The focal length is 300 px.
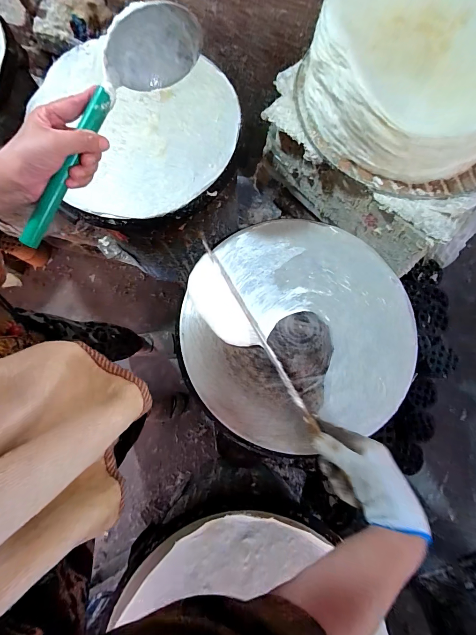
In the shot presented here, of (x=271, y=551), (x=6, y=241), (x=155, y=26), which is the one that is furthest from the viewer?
(x=6, y=241)

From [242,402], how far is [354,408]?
0.175 m

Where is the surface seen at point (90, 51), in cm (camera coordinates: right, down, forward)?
(-30.0, -54.1, 61.2)

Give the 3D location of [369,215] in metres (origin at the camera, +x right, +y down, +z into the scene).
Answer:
(0.281, -0.218, 0.643)

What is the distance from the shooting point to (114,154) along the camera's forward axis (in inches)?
21.80

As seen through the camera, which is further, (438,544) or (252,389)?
(438,544)

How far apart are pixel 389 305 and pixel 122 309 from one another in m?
1.243

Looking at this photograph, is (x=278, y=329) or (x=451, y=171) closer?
(x=278, y=329)

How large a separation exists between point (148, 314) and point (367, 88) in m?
1.187

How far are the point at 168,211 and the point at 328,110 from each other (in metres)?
0.358

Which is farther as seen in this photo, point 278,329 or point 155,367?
point 155,367

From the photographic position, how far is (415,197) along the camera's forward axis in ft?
1.876

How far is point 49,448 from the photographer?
0.171m

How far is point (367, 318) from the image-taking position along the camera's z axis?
19.36 inches

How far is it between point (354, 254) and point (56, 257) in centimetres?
148.0

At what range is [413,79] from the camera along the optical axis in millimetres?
502

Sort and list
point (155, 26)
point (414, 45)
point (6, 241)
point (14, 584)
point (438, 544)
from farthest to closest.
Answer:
point (6, 241), point (438, 544), point (414, 45), point (155, 26), point (14, 584)

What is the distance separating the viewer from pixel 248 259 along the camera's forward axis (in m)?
0.521

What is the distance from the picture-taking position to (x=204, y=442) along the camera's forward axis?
4.273ft

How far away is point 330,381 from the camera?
1.535 ft

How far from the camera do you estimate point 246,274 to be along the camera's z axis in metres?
0.513

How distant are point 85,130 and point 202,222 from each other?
32.1cm

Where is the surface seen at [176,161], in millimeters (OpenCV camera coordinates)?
(-113, -288, 553)
